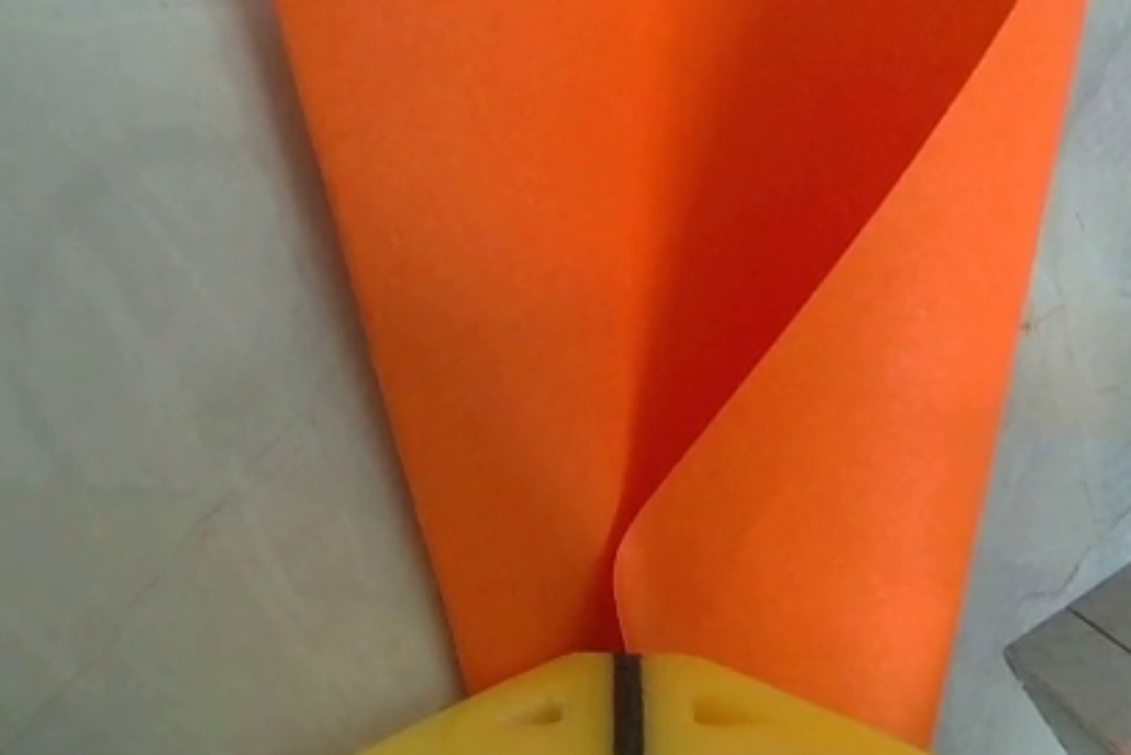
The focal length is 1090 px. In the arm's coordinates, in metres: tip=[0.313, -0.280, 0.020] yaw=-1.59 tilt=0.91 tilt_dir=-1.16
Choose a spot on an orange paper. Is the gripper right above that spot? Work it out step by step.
Orange paper: pixel (684, 142)
Spot straight below the gripper: (592, 699)
Error right in the picture ≈ 0.001 m
Error up in the picture ≈ 0.048 m
Picture right, in the arm's axes = (cos(yaw), sin(yaw)) = (cos(-1.59), sin(-1.59)) = (-0.019, -1.000)
Picture up, in the arm's axes = (-sin(yaw), cos(yaw)) = (1.000, -0.019)
Move = error right · picture right + error up · picture up = 0.001 · (-0.019, -1.000) + 0.048 · (1.000, -0.019) = (0.048, -0.002) m
Target = tip + move = (0.313, -0.280) + (0.048, -0.002) = (0.361, -0.282) m
Distance to move = √(0.048² + (-0.002)²) = 0.048 m
Lined up (within 0.02 m)? 0.048 ≥ 0.02, so no
